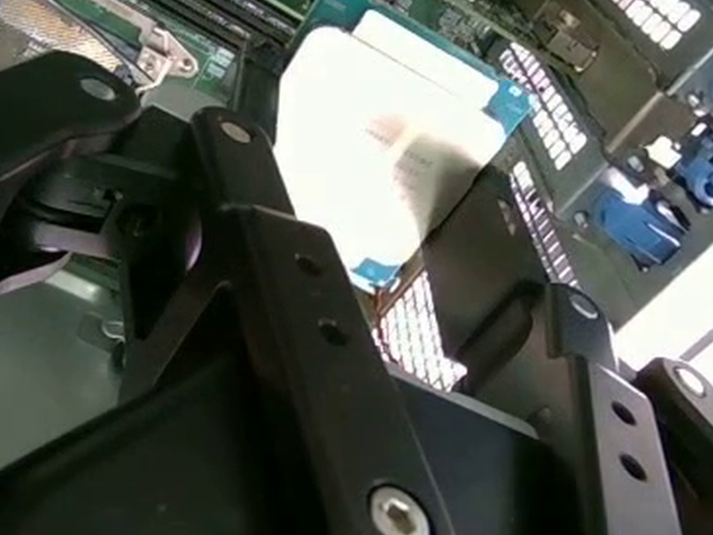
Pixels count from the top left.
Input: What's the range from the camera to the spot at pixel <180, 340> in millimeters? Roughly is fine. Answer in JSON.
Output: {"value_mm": 96}
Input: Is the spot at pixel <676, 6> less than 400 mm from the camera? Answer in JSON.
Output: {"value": true}
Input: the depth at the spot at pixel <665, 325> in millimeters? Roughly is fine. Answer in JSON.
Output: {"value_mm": 177}
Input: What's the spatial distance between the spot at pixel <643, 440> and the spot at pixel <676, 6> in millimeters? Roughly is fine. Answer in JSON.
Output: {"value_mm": 146}
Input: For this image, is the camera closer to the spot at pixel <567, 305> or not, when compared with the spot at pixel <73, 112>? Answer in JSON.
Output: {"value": false}
